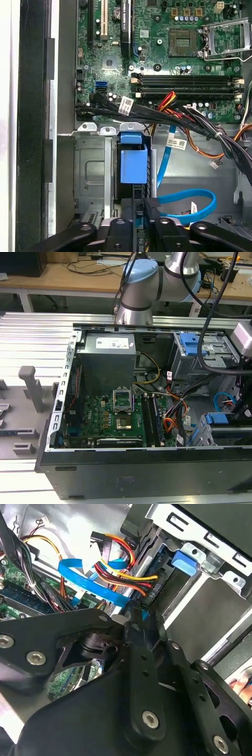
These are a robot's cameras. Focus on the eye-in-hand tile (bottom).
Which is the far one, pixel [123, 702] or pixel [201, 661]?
Pixel [201, 661] is further.

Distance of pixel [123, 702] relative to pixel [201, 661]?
About 70 millimetres.

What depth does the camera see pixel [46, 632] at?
The depth is 81 millimetres.

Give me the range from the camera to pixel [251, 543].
The depth is 114 millimetres.

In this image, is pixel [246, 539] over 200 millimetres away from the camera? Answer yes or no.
No

